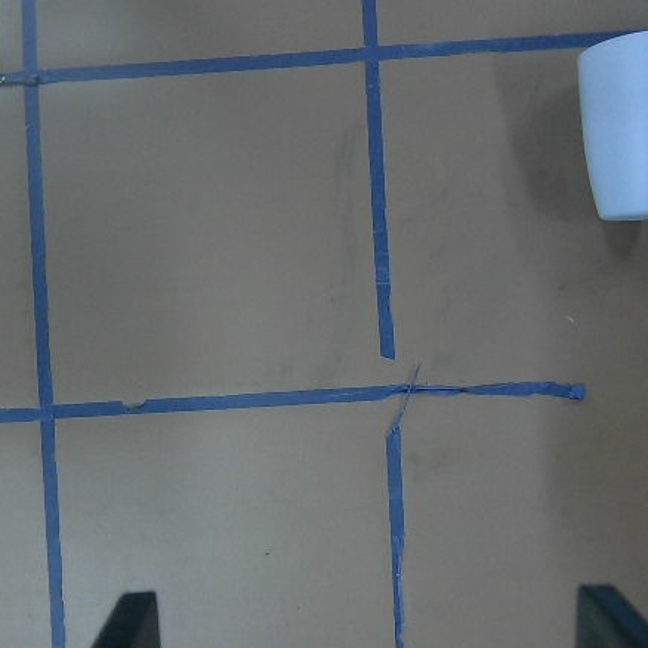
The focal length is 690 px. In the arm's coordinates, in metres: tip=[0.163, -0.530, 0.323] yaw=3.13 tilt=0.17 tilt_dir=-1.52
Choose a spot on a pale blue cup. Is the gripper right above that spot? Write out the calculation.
Pale blue cup: at (642, 80)
Going straight down, the gripper lands at: (340, 467)
Gap right in the image ≈ 0.186 m
Gap up in the image ≈ 0.234 m
Image right, in the arm's axes = (cos(yaw), sin(yaw)) = (cos(3.13), sin(3.13)) = (-1.000, 0.012)
Image up, in the arm's axes = (-sin(yaw), cos(yaw)) = (-0.012, -1.000)
Move = gap right · image right + gap up · image up = 0.186 · (-1.000, 0.012) + 0.234 · (-0.012, -1.000) = (-0.189, -0.232) m
Target = tip + move = (0.163, -0.530) + (-0.189, -0.232) = (-0.026, -0.762) m
Length of the move = √((-0.189)² + (-0.232)²) = 0.299 m
Lined up (within 0.02 m)? 0.299 ≥ 0.02, so no
